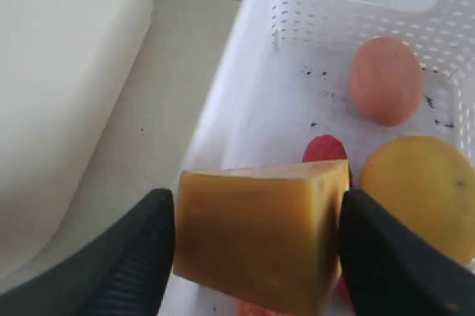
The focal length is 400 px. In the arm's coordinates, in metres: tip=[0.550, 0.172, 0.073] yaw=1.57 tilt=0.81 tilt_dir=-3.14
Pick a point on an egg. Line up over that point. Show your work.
Egg: pixel (386, 74)
Spot straight below the gripper: (260, 219)
Error right in the picture ≈ 0.074 m
Error up in the picture ≈ 0.095 m
Picture right, in the arm's axes = (cos(yaw), sin(yaw)) = (cos(1.57), sin(1.57)) = (0.001, 1.000)
Picture up, in the arm's axes = (-sin(yaw), cos(yaw)) = (-1.000, 0.001)
Move = error right * picture right + error up * picture up = 0.074 * (0.001, 1.000) + 0.095 * (-1.000, 0.001) = (-0.095, 0.074) m
Goal = tip + move = (0.550, 0.172) + (-0.095, 0.074) = (0.455, 0.246) m
Length of the move = sqrt((-0.095)^2 + 0.074^2) = 0.120 m
Lined up before moving (within 0.02 m)? 0.120 >= 0.02, so no
